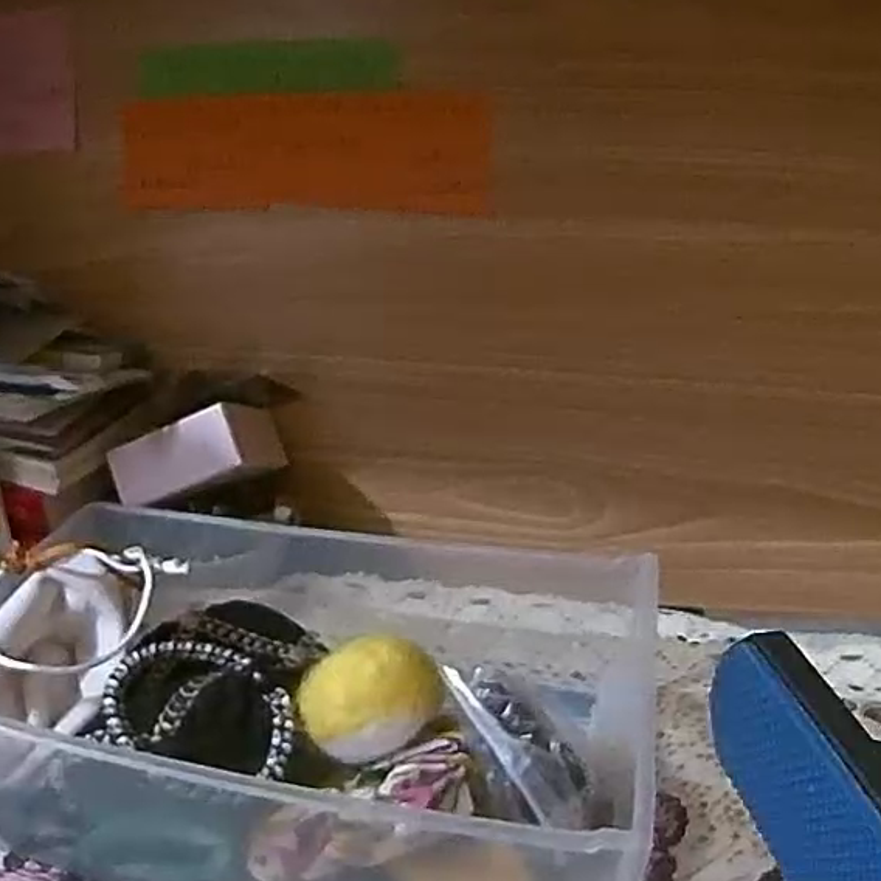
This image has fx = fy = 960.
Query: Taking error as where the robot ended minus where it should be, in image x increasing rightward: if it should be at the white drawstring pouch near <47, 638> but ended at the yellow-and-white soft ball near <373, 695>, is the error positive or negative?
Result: positive
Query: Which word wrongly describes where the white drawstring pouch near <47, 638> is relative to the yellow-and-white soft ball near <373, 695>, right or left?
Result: right
